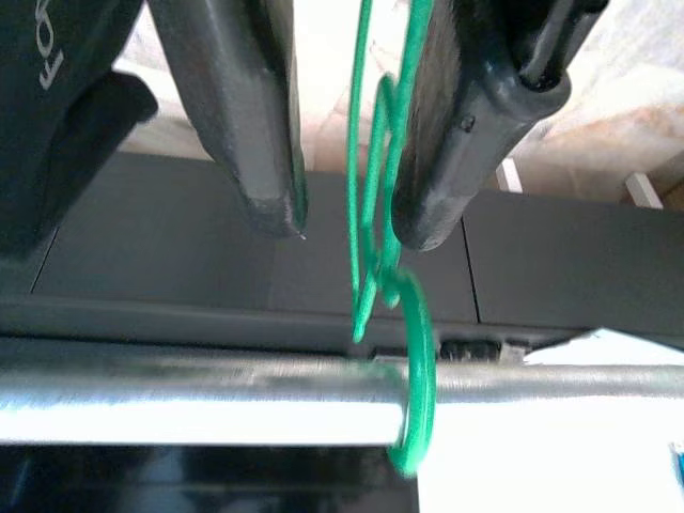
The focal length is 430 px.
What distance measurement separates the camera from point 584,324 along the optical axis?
862mm

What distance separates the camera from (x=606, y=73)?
3.136ft

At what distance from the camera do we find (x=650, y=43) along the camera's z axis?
35.55 inches

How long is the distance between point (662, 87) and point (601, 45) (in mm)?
219

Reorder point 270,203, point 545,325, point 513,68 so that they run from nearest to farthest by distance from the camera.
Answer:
point 513,68, point 270,203, point 545,325

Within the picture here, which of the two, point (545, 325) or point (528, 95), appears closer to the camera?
point (528, 95)

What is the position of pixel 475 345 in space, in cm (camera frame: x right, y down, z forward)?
(27.1, 17.2, 86.3)

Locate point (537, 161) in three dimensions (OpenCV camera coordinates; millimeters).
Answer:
(549, -283, 1186)

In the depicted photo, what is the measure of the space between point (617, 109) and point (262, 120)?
1247 millimetres

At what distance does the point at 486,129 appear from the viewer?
2.46 inches

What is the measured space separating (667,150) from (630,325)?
0.597m

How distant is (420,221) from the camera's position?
87 millimetres

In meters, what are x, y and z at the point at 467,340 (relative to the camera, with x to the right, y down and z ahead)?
(0.254, 0.159, 0.856)

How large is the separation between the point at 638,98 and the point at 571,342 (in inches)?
24.78

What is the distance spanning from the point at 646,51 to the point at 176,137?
1.122 meters

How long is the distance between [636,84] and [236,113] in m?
1.225

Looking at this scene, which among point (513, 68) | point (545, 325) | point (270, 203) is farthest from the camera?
point (545, 325)

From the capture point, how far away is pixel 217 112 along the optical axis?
0.061 meters

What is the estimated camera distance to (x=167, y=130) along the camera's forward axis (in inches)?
42.42

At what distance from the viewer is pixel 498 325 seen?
0.837 metres

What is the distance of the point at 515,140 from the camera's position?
0.211 ft

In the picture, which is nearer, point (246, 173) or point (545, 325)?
point (246, 173)
